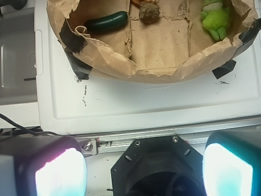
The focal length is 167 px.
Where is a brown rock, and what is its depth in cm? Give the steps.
Position in the image: (148, 12)
Edges: (148, 24), (150, 2)
Size in pixels = sqrt((150 - 148)**2 + (24 - 2)**2) = 22 px
Real size ~ 3.5 cm
Distance from the camera = focal length * real size / size in pixels = 167 * 3.5 / 22 = 26.6 cm
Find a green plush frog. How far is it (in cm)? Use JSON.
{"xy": [216, 15], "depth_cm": 25.9}
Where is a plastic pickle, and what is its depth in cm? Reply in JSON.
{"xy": [106, 21], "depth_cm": 26.9}
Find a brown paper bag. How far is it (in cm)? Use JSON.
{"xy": [111, 60], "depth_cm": 16.5}
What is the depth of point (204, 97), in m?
0.28
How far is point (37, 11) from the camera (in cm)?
29.9
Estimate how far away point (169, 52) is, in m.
0.29
